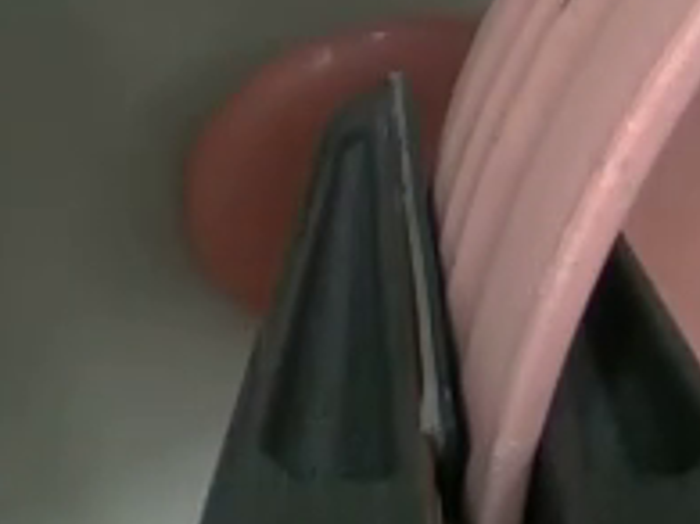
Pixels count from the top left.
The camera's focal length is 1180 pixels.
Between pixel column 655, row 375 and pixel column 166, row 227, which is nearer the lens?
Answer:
pixel column 655, row 375
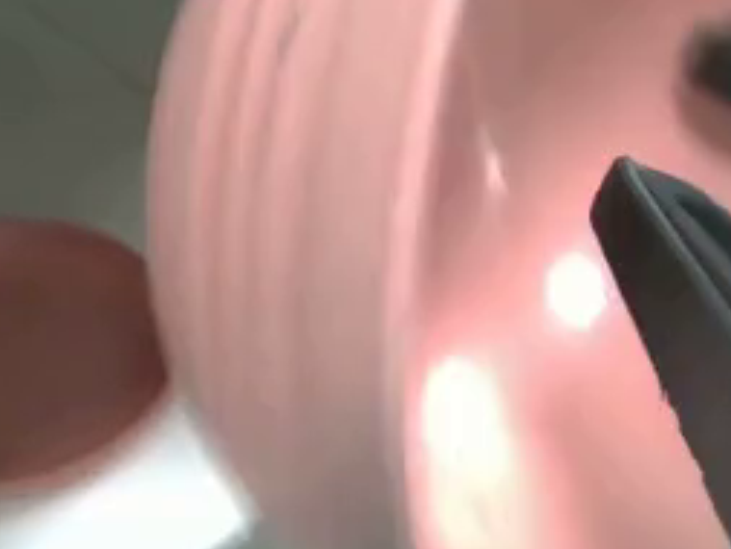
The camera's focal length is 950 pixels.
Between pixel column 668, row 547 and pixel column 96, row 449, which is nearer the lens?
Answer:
pixel column 668, row 547
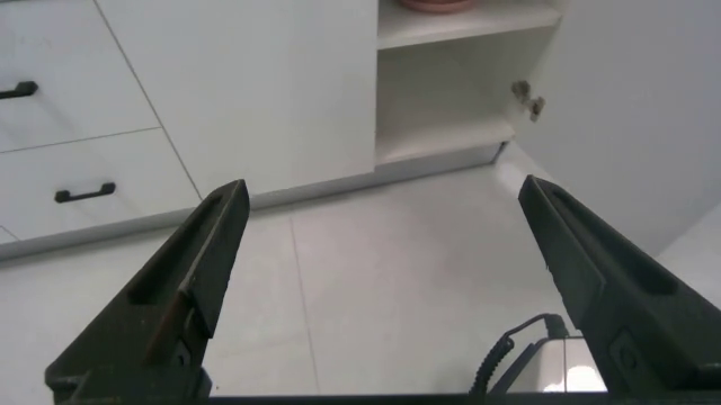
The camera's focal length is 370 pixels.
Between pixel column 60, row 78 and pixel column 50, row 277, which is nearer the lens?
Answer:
pixel column 60, row 78
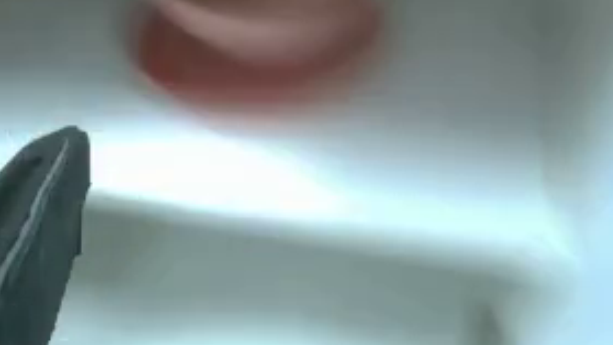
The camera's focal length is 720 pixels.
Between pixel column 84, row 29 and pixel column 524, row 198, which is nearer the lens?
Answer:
pixel column 524, row 198
